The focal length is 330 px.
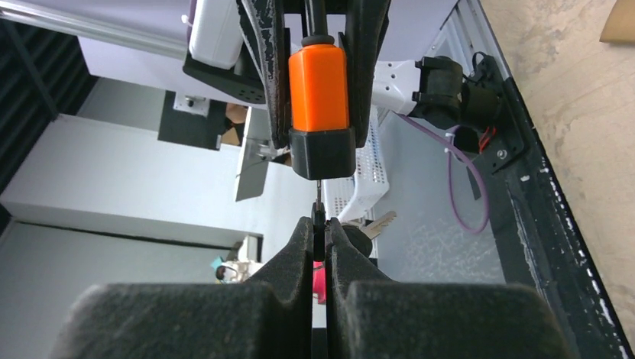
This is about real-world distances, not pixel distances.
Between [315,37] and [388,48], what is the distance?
0.721m

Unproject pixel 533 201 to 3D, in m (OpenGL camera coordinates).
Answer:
(0.277, -0.028, -0.415)

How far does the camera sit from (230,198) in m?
2.856

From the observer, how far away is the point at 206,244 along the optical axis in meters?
2.961

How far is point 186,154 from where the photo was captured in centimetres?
295.6

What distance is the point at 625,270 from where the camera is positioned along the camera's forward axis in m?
0.306

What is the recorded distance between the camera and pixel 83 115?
3.150 metres

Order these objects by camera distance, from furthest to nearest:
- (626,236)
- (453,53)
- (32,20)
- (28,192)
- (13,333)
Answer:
(28,192) > (13,333) > (32,20) > (453,53) > (626,236)

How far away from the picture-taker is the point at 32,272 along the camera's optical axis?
2.587 m

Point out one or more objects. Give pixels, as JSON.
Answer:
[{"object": "key", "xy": [318, 195]}]

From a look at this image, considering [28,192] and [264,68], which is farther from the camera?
[28,192]

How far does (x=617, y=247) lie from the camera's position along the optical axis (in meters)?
0.315

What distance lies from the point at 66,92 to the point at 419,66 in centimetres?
372.0

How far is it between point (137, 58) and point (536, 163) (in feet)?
3.341

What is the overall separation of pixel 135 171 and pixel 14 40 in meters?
1.249

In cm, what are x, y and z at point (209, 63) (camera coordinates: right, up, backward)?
(-13.1, 14.2, -40.8)

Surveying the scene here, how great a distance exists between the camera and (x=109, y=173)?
2763 mm
